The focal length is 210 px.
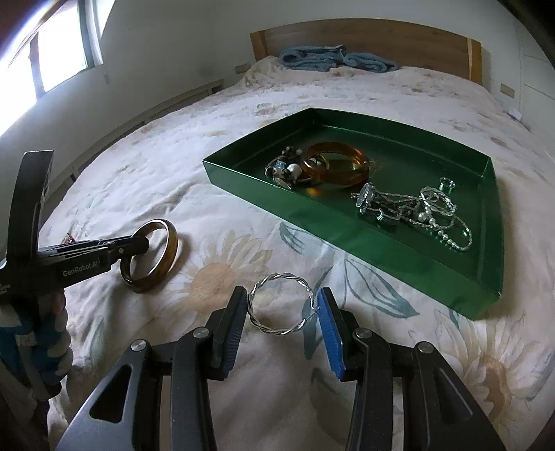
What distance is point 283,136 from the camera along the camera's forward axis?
0.301 meters

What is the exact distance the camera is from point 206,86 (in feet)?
5.057

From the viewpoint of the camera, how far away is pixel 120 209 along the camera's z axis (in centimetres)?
26.9

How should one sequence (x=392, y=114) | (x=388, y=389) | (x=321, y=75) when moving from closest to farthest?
(x=388, y=389), (x=392, y=114), (x=321, y=75)

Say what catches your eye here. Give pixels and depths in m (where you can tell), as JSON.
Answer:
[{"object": "twisted silver bracelet", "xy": [281, 305]}, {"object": "folded blue towel", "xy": [332, 59], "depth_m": 0.956}, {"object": "amber bangle", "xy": [336, 166]}, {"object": "green tray", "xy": [398, 249], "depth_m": 0.113}, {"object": "window", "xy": [52, 56]}, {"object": "wooden headboard", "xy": [364, 35]}]

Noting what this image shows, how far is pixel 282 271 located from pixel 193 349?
0.301ft

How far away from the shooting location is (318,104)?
44.8cm

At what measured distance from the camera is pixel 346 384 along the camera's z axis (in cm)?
8.9

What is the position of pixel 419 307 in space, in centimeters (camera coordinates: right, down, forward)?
(8.5, 4.4, 10.9)

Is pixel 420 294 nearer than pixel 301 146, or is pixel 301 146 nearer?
pixel 420 294

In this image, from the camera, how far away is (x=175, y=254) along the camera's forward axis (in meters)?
0.169

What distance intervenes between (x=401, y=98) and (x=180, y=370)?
2.441ft

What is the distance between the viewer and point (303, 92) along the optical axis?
2.060 ft

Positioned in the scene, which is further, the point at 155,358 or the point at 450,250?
the point at 450,250

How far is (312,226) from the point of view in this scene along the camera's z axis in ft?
0.528

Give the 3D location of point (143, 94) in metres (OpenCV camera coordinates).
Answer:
(-0.995, -1.014, 1.028)

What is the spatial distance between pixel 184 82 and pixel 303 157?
6.008ft

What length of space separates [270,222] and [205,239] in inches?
2.33
